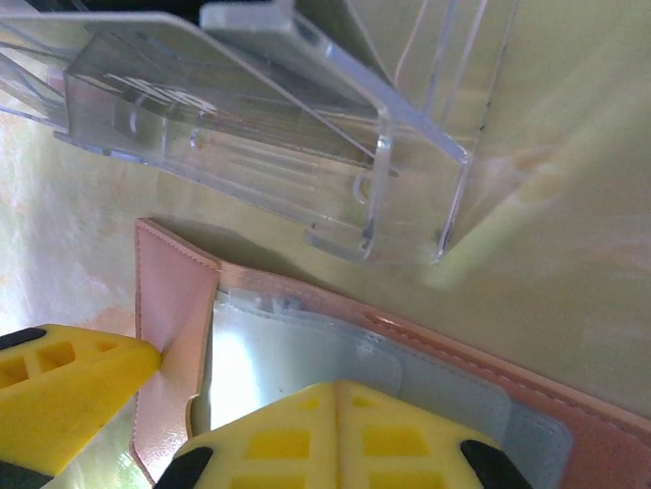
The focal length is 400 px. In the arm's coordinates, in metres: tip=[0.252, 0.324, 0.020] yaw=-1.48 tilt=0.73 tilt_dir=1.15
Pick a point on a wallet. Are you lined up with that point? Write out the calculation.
Wallet: at (179, 277)
Going straight down, the gripper lands at: (353, 389)
Error right in the image: about -0.065 m
Error up in the image: about 0.023 m
Image right, in the arm's axes = (cos(yaw), sin(yaw)) = (cos(-1.48), sin(-1.48)) = (0.091, -0.996)
Image up, in the arm's axes = (-sin(yaw), cos(yaw)) = (0.996, 0.091)
Move = error right * image right + error up * image up = -0.065 * (0.091, -0.996) + 0.023 * (0.996, 0.091) = (0.017, 0.067) m
Target = tip + move = (0.252, 0.324) + (0.017, 0.067) = (0.269, 0.391) m
Length of the move = sqrt(0.017^2 + 0.067^2) = 0.069 m
Lined up (within 0.02 m)? 0.069 >= 0.02, so no
